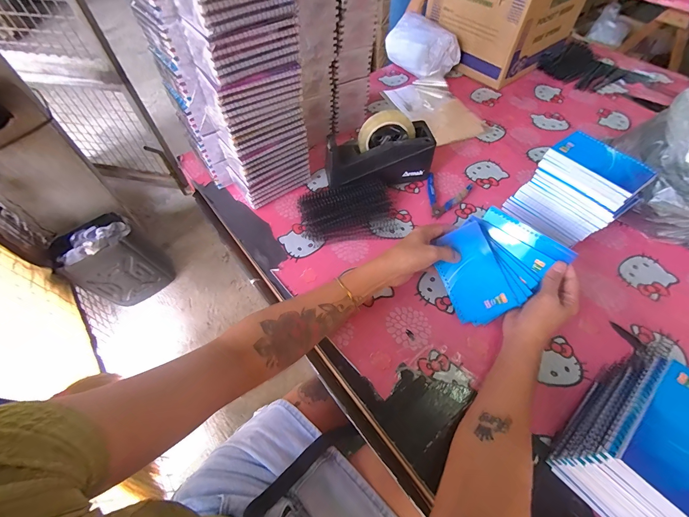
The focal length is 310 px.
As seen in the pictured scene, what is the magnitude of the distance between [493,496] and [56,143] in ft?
5.190

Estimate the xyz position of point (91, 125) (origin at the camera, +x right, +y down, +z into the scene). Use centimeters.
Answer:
(-148.3, -77.6, 184.1)

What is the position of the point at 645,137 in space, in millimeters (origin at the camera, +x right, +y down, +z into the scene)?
(503, -201, 525)

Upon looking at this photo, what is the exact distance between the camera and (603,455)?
0.945 feet

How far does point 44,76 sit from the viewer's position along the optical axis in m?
1.504

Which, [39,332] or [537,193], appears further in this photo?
[39,332]

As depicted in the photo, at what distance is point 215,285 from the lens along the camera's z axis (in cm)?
154.3

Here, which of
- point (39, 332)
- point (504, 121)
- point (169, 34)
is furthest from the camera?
point (39, 332)

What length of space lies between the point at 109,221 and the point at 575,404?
158.7 cm

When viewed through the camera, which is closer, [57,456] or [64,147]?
[57,456]

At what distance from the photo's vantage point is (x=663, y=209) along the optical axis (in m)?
0.485

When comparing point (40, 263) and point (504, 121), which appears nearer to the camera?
point (504, 121)

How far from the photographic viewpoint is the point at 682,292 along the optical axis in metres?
0.499

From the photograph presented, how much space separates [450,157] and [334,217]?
0.318 metres

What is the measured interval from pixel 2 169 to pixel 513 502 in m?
1.649

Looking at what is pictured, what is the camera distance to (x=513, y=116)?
0.788 m

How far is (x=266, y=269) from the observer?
0.536 metres

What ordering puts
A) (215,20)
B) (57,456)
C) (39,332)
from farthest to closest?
(39,332) > (215,20) > (57,456)

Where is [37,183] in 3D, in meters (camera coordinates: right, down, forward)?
(-1.163, -0.286, 1.191)

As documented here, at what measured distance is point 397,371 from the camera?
0.433 metres

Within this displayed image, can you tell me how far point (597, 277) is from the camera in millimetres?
513

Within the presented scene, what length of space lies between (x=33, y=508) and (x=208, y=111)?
51.9cm

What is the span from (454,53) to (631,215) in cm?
59.7
